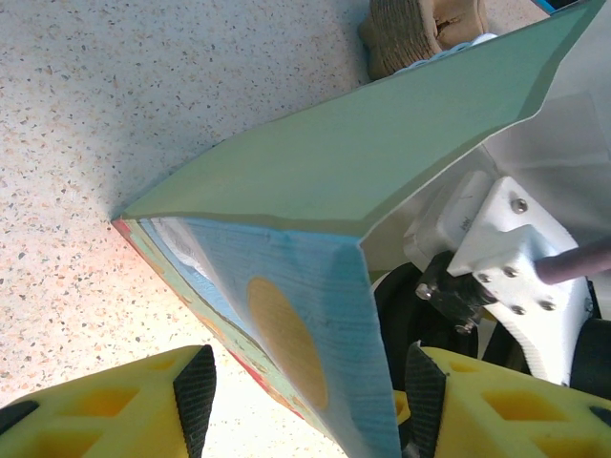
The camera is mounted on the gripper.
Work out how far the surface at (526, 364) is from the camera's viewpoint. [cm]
around 14.1 cm
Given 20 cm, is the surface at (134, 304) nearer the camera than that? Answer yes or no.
no
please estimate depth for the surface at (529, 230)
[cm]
around 12.3 cm
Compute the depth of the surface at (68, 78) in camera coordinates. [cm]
around 25.6 cm
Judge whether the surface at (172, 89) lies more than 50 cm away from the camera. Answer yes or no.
no
